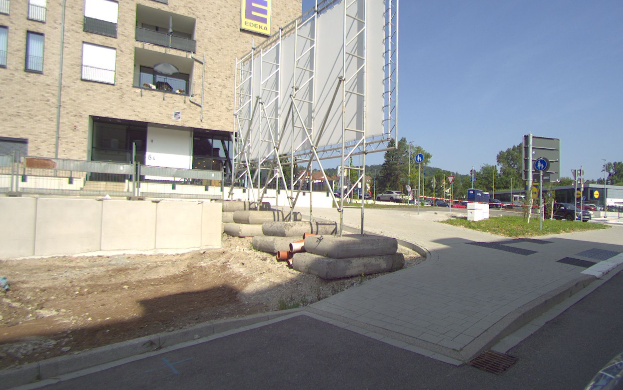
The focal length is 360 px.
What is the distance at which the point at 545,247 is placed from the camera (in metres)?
9.25

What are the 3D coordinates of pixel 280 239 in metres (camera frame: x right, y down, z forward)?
(-0.61, 0.85, 7.19)

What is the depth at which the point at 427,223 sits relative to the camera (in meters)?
12.3

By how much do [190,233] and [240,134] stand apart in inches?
170

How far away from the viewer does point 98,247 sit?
7049mm

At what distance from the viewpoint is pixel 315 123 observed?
8360mm

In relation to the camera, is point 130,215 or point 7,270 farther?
point 130,215

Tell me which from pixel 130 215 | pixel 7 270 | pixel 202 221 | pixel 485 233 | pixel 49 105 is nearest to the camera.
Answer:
pixel 7 270

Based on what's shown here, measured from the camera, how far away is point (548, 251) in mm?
8771

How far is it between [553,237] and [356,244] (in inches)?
339

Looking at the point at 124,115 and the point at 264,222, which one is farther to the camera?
the point at 124,115

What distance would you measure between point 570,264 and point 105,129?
36637mm

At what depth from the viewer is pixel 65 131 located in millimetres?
23267

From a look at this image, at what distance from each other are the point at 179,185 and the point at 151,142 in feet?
21.0

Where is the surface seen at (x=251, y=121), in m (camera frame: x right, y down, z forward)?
(-1.57, -1.86, 9.53)

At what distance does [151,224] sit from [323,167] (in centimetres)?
382

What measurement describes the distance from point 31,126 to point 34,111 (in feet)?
3.18

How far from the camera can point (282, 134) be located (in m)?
9.49

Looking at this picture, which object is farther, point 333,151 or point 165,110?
point 165,110

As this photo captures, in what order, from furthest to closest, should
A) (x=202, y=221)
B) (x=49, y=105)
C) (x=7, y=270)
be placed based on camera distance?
(x=49, y=105), (x=202, y=221), (x=7, y=270)

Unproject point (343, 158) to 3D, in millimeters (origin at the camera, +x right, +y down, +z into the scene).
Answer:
(589, -636, 6560)

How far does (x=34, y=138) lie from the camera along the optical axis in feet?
74.1

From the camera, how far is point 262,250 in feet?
24.8
